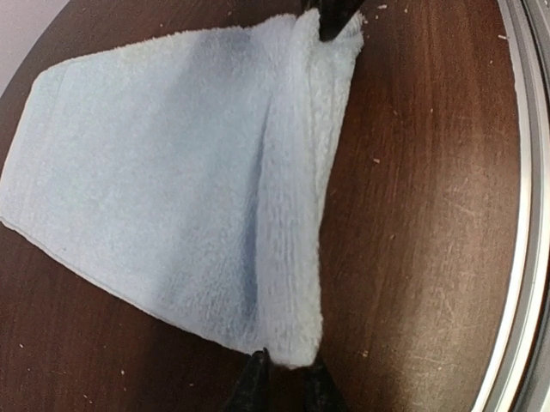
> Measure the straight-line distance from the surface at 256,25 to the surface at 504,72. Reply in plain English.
Looks like 16.6cm.
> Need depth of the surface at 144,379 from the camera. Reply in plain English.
I'd estimate 12.4cm.
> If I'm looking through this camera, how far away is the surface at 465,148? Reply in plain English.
11.7cm.
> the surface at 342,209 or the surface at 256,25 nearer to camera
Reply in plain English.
Closer: the surface at 342,209
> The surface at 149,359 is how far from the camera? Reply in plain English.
Roughly 12.7cm.
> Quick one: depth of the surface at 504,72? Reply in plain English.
Depth: 12.1cm.
